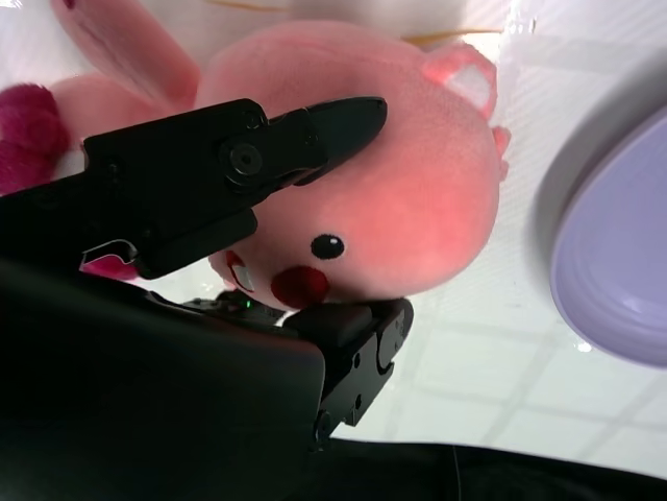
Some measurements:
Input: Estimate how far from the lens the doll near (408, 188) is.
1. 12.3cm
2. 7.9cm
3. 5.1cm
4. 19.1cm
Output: 1
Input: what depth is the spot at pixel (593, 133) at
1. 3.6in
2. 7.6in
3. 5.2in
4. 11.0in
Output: 2
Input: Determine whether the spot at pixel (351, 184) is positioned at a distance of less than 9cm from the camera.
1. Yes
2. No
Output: 2
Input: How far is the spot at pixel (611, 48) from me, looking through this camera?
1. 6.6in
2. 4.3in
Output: 1
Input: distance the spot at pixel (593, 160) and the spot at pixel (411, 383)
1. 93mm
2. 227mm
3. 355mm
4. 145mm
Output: 2
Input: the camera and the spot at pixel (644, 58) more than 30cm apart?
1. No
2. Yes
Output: 1
